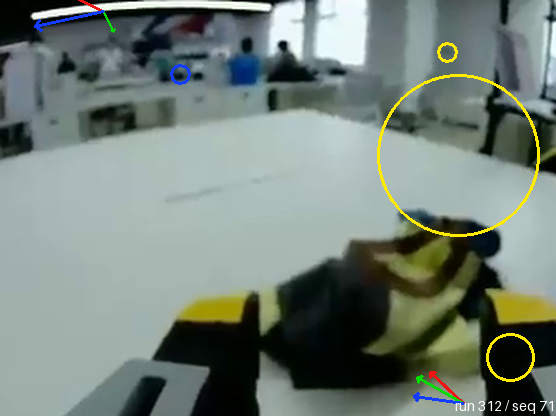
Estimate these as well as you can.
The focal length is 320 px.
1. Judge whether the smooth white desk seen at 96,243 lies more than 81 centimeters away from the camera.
no
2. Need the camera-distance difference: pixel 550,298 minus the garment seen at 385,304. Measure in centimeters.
roughly 3.9 centimeters
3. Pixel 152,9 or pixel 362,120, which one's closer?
pixel 362,120
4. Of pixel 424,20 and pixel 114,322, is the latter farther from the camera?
no
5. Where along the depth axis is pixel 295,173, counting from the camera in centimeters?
roughly 64.7 centimeters
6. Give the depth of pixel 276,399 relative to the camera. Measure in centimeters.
roughly 21.6 centimeters
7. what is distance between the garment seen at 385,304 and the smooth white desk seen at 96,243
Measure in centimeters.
roughly 39.8 centimeters
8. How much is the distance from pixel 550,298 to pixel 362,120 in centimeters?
roughly 251.6 centimeters
